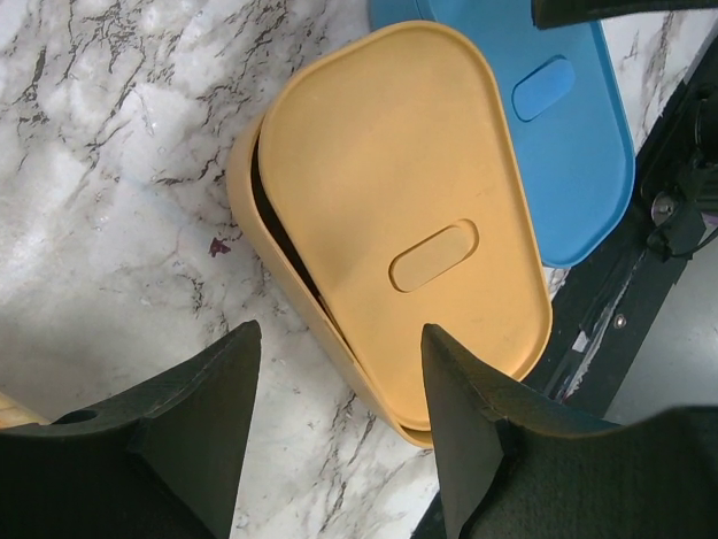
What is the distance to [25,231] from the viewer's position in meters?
0.171

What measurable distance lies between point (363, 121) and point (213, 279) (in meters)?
0.098

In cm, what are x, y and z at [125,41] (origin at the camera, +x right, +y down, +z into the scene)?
(-9.3, -9.0, 17.9)

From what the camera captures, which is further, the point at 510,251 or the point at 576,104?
the point at 576,104

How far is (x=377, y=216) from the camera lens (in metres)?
0.187

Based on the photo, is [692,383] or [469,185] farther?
[692,383]

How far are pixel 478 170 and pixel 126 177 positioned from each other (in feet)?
0.491

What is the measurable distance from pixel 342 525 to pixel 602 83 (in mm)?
291

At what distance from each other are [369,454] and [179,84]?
21.6 cm

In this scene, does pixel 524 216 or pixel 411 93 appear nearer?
pixel 411 93

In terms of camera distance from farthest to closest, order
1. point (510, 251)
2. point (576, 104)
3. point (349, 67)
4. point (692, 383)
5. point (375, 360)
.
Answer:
1. point (692, 383)
2. point (576, 104)
3. point (510, 251)
4. point (375, 360)
5. point (349, 67)

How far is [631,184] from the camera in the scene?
26.6 cm

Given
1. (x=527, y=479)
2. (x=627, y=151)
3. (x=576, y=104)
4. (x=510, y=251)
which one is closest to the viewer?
(x=527, y=479)

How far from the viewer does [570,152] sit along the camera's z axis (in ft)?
0.796

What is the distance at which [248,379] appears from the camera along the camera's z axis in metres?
0.131

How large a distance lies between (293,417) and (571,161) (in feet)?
0.666

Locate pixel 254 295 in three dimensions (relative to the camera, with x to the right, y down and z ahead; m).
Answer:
(-0.050, 0.013, 0.217)

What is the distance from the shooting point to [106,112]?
179 mm

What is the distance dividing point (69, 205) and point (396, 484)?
0.759 feet

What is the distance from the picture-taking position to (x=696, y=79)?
1.223ft

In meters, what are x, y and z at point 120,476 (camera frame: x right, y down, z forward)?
(-0.033, 0.029, 0.061)

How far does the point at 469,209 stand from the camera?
0.206 metres

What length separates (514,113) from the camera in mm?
221
